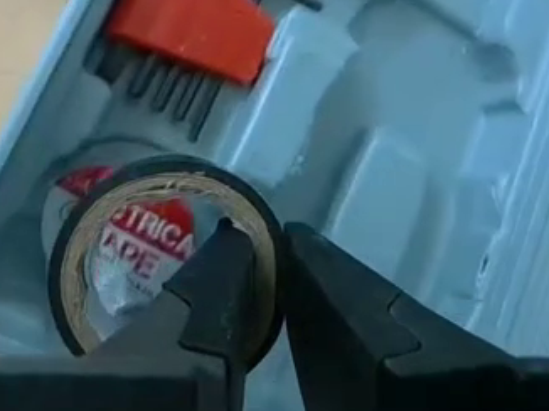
how far left or right do the fingers have to go to be in line with the tape roll
Report lengths in mm.
left by 19 mm
on the wrist cam picture how far up or down is the tape roll from where the fingers aim
Report lengths in mm.
up by 15 mm
depth from camera for the tape roll
Report lengths in mm.
105 mm
